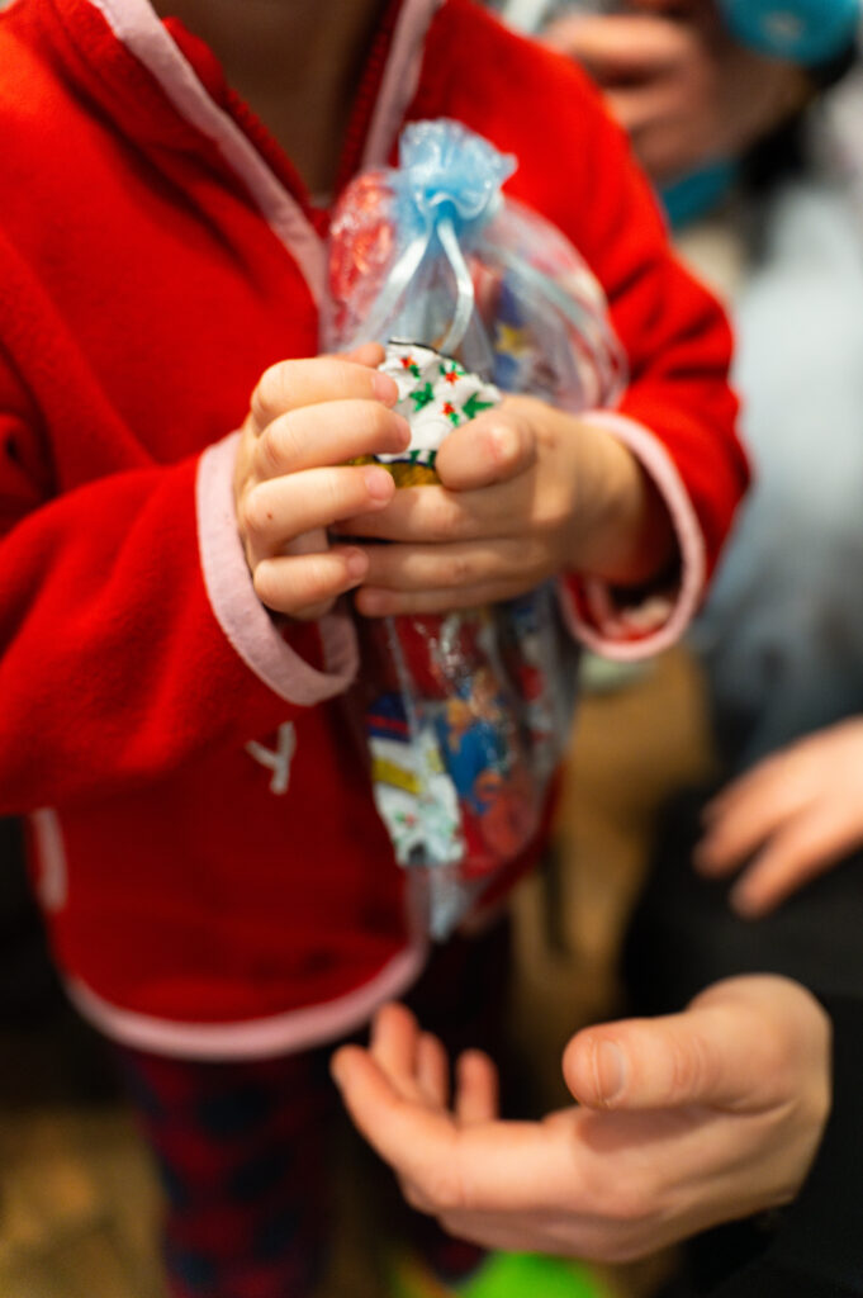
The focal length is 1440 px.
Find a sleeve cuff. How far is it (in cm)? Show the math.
Location: (251, 609)
Endpoints: (199, 464), (318, 702)
Apparent span = sqrt((318 - 199)^2 + (702 - 464)^2) = 266 px
Physical span: about 6.8 cm
Distance = focal length * physical span / apparent span = 1440 * 6.8 / 266 = 36.8 cm
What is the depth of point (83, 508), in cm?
37.1
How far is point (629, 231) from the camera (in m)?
0.461
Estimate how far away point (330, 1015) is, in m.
0.504
